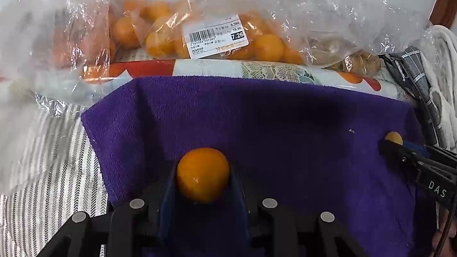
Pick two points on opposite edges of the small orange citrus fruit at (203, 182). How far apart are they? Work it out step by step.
Physical size ≈ 3.2 cm
Edge pixels: (203, 147), (203, 203)
Size in pixels = 203 - 147 = 56 px
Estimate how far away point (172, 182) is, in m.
0.096
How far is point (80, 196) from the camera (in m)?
0.112
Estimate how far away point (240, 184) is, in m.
0.090
